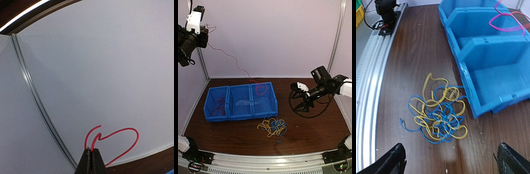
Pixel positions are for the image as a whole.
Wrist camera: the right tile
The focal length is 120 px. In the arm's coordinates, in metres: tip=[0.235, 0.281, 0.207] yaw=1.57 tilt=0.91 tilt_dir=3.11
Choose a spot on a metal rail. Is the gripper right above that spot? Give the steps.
Metal rail: pixel (364, 90)
Spot straight below the gripper: (448, 149)
Gap right in the picture ~ -0.263 m
Gap up in the picture ~ 0.150 m
Picture right, in the arm's axes = (cos(yaw), sin(yaw)) = (cos(1.57), sin(1.57)) = (0.001, 1.000)
Picture up, in the arm's axes = (-sin(yaw), cos(yaw)) = (-1.000, 0.001)
Move = gap right * picture right + gap up * picture up = -0.263 * (0.001, 1.000) + 0.150 * (-1.000, 0.001) = (-0.150, -0.263) m
Target = tip + move = (0.235, 0.281) + (-0.150, -0.263) = (0.085, 0.018) m
Length of the move = sqrt((-0.150)**2 + (-0.263)**2) = 0.303 m
Lined up (within 0.02 m)? 0.303 >= 0.02, so no
